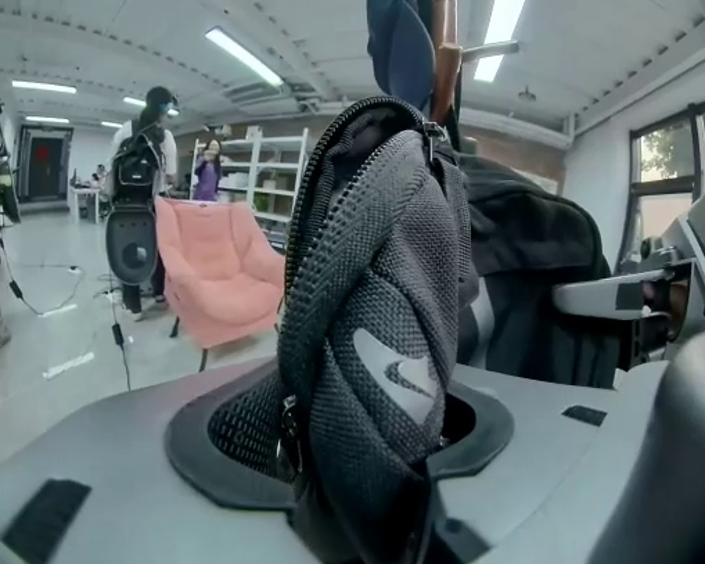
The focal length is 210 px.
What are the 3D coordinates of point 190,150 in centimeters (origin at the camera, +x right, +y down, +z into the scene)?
(-379.8, -299.3, 350.3)

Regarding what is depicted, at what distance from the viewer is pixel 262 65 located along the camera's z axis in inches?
61.27

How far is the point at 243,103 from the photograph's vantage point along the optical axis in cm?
275.9

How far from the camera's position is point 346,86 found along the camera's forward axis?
2487mm

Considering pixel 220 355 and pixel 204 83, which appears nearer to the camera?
pixel 220 355

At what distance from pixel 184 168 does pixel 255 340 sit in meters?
5.072

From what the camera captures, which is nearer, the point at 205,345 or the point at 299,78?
the point at 205,345

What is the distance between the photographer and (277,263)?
1.153 m

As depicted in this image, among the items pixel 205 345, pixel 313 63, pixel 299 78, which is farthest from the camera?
pixel 299 78

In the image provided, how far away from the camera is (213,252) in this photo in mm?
1128

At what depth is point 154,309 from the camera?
126.9 cm

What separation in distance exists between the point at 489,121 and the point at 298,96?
9.830ft

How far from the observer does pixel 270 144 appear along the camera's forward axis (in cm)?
302.3

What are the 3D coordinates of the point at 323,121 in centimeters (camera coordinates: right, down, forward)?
(-48.3, -280.3, 300.7)

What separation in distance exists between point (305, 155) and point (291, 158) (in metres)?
0.813

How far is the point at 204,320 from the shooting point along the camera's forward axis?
0.845 m

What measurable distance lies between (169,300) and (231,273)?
0.395 metres

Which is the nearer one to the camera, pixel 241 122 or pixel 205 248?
pixel 205 248

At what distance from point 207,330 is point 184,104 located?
17.229 ft

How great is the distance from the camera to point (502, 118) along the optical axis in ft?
6.309

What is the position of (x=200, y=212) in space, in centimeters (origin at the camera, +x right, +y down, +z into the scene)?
(-94.3, -40.8, 106.3)

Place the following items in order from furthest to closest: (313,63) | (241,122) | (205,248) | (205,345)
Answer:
(241,122), (313,63), (205,248), (205,345)

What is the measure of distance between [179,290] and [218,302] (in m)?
0.190
